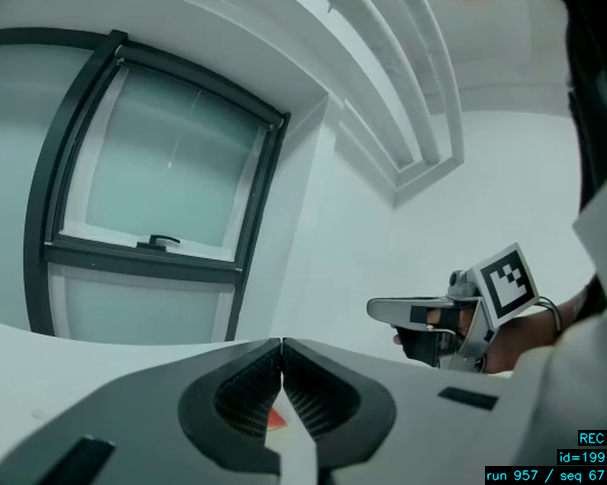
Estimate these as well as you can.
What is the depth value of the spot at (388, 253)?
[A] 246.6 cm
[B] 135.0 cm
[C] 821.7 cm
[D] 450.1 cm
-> B
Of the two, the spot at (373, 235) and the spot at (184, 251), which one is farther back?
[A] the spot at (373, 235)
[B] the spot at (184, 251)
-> A
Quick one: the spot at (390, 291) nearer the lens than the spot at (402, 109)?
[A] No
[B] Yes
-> A
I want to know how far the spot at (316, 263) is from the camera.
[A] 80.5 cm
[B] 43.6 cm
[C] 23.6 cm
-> A
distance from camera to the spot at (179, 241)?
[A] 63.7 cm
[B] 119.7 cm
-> A
